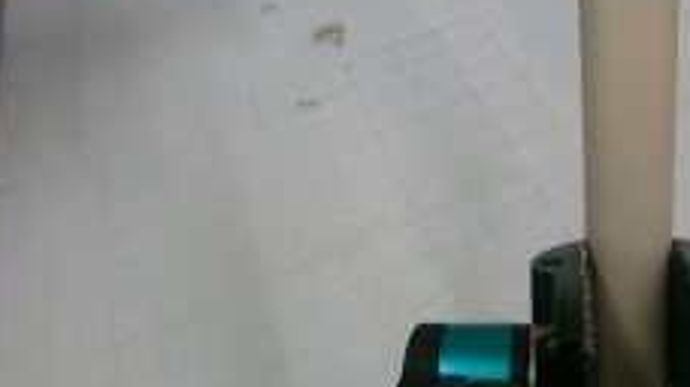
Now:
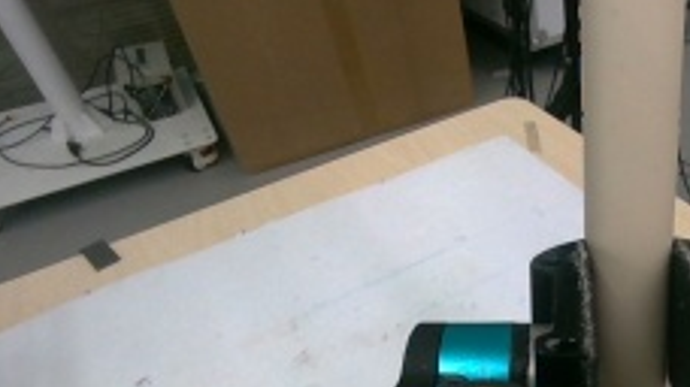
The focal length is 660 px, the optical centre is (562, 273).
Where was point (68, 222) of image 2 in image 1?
out of view
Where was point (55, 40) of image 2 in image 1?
out of view
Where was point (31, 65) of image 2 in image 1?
out of view
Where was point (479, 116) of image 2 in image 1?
out of view
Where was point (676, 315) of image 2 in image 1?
on the gripper
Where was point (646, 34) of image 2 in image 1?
moved
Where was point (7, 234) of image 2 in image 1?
out of view
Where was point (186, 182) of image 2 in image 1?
out of view
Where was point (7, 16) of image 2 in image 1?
out of view
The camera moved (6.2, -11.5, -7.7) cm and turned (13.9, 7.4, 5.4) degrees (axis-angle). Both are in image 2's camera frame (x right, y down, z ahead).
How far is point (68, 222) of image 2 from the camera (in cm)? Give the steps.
Match in image 1: out of view, so can't triangulate
Depth by eye ≈ 176.0 cm
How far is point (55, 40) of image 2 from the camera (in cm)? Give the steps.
Match in image 1: out of view, so can't triangulate
Depth by eye ≈ 205.8 cm
